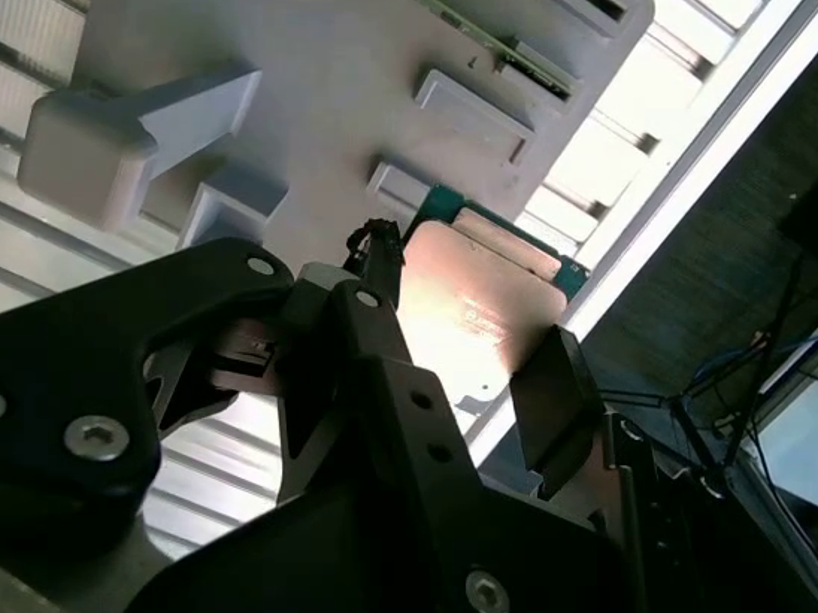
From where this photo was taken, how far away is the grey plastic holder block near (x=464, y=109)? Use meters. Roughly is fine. ~0.27 meters
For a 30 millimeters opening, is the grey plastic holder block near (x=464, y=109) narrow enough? yes
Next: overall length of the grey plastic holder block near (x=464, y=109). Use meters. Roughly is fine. ~0.06 meters
